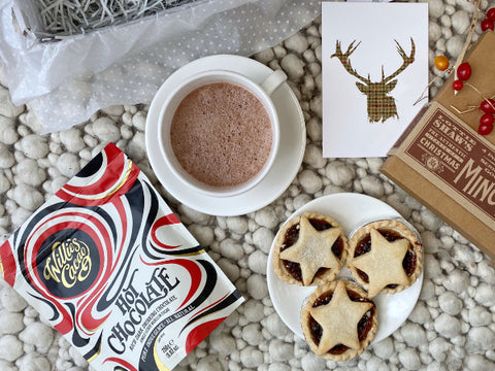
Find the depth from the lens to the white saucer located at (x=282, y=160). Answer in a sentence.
In this image, the depth of the white saucer located at (x=282, y=160) is roughly 70.2 centimeters.
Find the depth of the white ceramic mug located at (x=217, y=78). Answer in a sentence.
In this image, the depth of the white ceramic mug located at (x=217, y=78) is roughly 66.2 centimeters.
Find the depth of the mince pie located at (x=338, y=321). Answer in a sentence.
In this image, the depth of the mince pie located at (x=338, y=321) is roughly 70.9 centimeters.
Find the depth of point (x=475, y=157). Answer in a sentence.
In this image, the depth of point (x=475, y=157) is roughly 70.3 centimeters.
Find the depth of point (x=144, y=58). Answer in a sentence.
In this image, the depth of point (x=144, y=58) is roughly 71.1 centimeters.
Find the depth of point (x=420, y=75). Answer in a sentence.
In this image, the depth of point (x=420, y=75) is roughly 74.0 centimeters.
